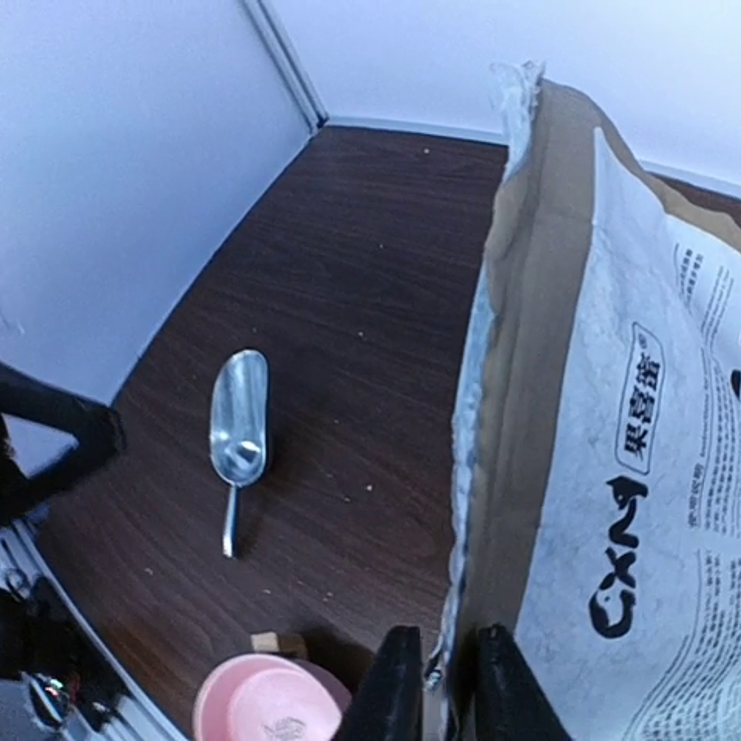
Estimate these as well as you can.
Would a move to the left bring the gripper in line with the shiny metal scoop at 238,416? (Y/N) Y.
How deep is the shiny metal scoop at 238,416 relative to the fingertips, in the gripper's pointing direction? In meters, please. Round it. About 0.31 meters, forward only.
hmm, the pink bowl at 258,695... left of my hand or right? Left, no doubt.
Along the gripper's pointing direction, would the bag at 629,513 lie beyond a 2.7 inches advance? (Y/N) N.
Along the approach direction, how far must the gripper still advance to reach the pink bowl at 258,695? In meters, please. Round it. 0.14 meters forward.
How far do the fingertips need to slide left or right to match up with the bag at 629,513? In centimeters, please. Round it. It comes to 5 centimeters right.
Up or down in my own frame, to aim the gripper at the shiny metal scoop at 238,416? Go down.
